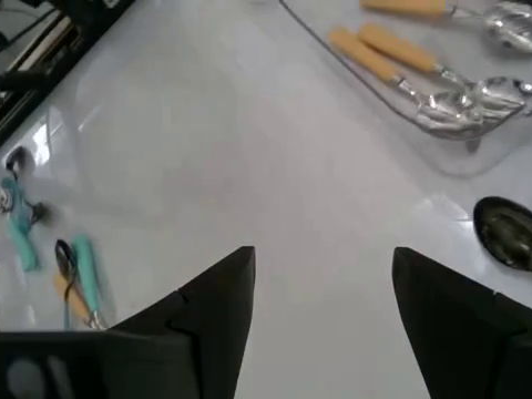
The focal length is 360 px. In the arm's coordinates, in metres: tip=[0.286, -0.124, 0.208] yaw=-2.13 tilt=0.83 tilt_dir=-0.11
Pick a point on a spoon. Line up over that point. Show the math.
Spoon: pixel (513, 233)
Going straight down, the gripper lands at: (416, 311)
Error right in the picture ~ 0.077 m
Error up in the picture ~ 0.052 m
Picture right, in the arm's axes = (cos(yaw), sin(yaw)) = (cos(-2.13), sin(-2.13)) = (-0.531, -0.848)
Picture up, in the arm's axes = (-sin(yaw), cos(yaw)) = (0.848, -0.531)
Move = error right * picture right + error up * picture up = 0.077 * (-0.531, -0.848) + 0.052 * (0.848, -0.531) = (0.003, -0.093) m
Target = tip + move = (0.286, -0.124) + (0.003, -0.093) = (0.289, -0.217) m
Length of the move = sqrt(0.003**2 + (-0.093)**2) = 0.093 m
Already lined up (within 0.02 m)? 0.093 >= 0.02, so no
